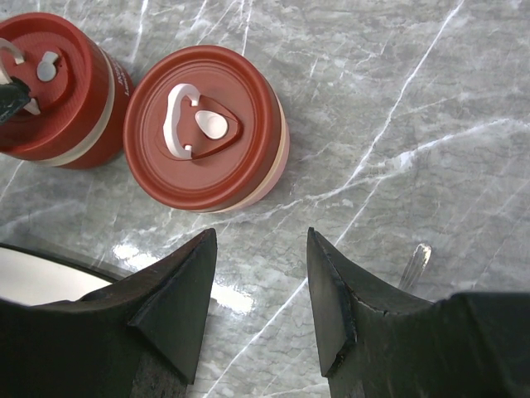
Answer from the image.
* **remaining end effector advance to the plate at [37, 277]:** 52 mm
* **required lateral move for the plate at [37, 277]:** left
